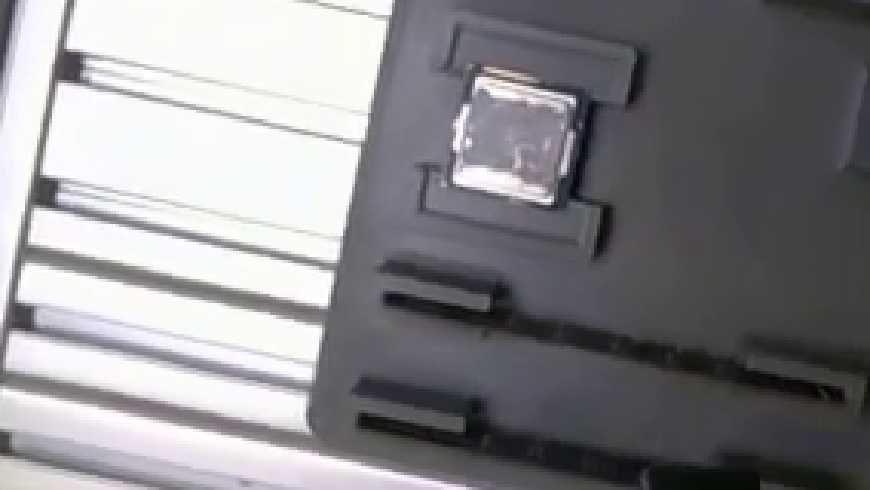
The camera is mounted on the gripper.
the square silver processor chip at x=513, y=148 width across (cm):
3.6
